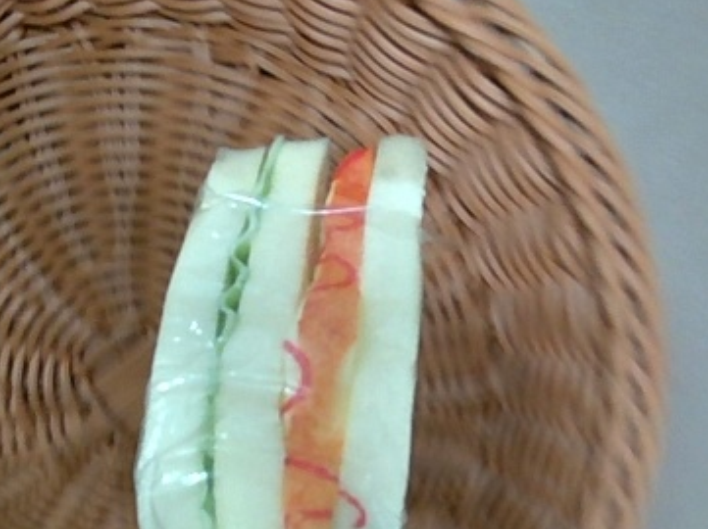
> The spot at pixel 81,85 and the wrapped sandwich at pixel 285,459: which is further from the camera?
the spot at pixel 81,85
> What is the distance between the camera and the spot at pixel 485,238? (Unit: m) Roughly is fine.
0.23m
